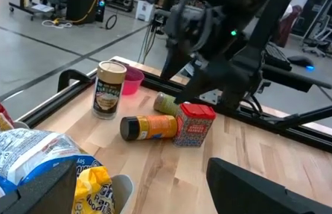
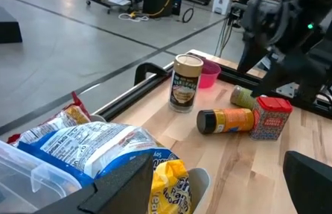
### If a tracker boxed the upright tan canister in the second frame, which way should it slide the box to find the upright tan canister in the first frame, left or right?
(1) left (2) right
(1)

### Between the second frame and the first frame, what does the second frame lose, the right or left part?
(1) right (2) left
(1)

